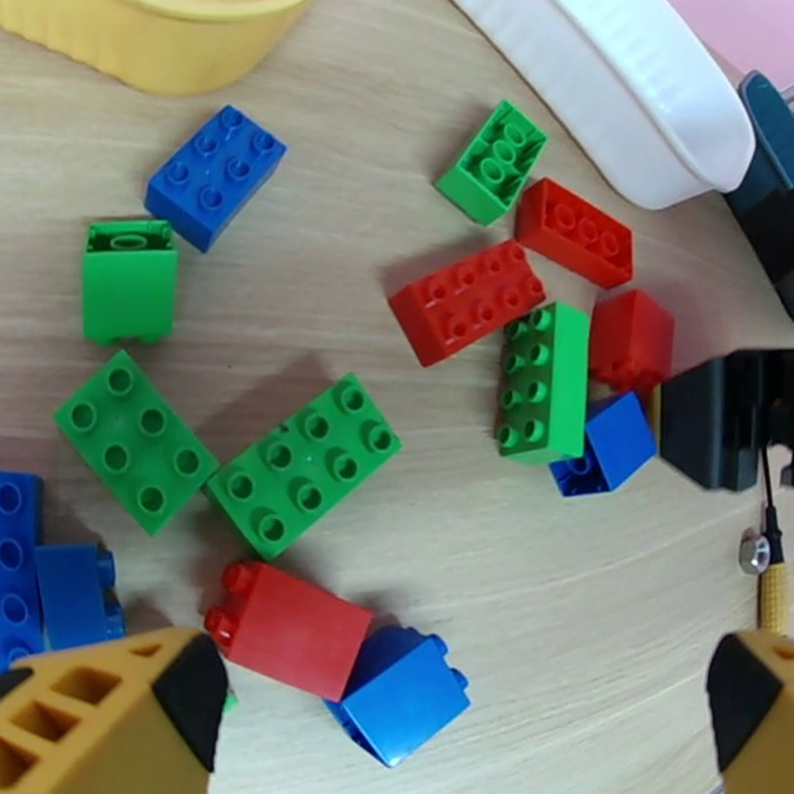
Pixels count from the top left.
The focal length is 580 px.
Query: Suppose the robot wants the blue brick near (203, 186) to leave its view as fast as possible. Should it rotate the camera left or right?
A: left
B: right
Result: B
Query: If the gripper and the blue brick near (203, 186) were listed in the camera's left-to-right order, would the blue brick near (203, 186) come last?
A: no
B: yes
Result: A
